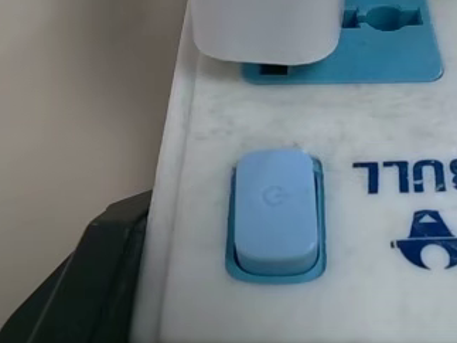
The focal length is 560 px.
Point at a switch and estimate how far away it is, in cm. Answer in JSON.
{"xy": [276, 213], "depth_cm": 7.3}
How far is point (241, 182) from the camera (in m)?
0.076
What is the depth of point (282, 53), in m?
0.087
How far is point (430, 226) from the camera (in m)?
0.075
